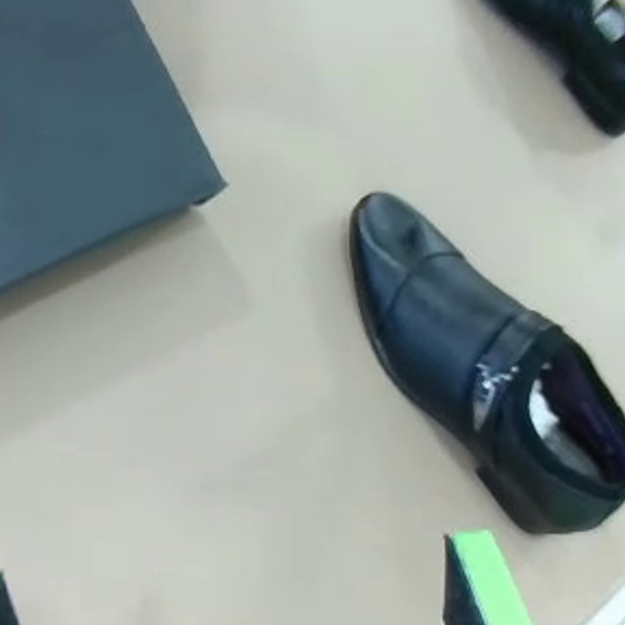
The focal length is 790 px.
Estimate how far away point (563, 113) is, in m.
0.665
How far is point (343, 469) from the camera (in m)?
0.503
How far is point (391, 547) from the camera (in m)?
0.492
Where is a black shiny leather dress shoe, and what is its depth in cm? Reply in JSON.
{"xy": [478, 359], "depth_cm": 47.5}
